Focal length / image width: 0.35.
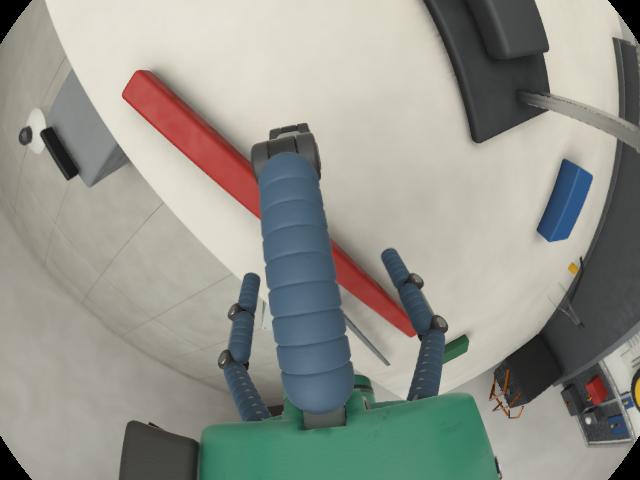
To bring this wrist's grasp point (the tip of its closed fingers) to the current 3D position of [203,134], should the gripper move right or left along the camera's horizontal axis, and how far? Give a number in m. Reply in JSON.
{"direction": "left", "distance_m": 0.087}

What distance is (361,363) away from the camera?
480 mm

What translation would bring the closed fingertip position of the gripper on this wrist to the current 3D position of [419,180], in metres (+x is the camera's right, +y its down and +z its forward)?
(0.114, -0.059, 0.048)

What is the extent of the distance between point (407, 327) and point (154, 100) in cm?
45.7

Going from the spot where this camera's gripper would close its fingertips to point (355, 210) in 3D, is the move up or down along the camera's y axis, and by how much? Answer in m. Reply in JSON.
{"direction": "up", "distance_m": 0.026}

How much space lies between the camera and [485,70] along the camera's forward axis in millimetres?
138

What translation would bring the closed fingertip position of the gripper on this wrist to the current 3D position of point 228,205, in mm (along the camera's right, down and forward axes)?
(-87, -29, 37)

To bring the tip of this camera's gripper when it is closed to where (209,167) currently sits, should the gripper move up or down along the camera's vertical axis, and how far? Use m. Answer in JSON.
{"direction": "up", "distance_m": 0.054}

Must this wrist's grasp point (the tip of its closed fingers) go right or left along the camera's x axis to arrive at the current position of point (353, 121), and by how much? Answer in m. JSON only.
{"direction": "right", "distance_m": 0.035}

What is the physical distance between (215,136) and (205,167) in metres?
0.027

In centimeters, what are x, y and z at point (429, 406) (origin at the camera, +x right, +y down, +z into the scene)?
(2.3, 3.6, 3.5)

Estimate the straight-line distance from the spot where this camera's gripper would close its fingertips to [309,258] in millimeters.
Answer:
132

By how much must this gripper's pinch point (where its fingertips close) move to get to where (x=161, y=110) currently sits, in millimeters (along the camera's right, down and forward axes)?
(-122, -98, -47)

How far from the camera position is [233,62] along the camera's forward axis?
137mm

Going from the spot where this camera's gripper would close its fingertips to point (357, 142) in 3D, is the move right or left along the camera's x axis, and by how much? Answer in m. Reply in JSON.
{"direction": "right", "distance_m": 0.040}

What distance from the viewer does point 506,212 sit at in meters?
0.268

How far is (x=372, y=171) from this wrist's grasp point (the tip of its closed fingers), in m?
0.092

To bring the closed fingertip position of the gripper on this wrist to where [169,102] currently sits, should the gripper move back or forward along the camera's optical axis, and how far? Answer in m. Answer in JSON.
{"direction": "back", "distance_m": 0.049}

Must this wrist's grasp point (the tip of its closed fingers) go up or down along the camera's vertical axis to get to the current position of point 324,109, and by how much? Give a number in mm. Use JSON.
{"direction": "up", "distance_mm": 107}

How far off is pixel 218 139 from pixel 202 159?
21 millimetres
